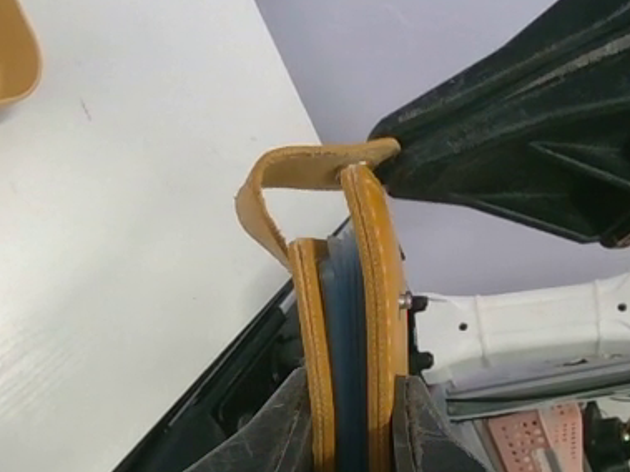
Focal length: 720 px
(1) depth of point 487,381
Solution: Roughly 85.2 centimeters.
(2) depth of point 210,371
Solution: Roughly 58.0 centimeters.
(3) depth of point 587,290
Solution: Roughly 52.7 centimeters.
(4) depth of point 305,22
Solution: Roughly 82.4 centimeters.
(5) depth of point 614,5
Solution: Roughly 17.8 centimeters.
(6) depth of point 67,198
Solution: Roughly 51.4 centimeters.
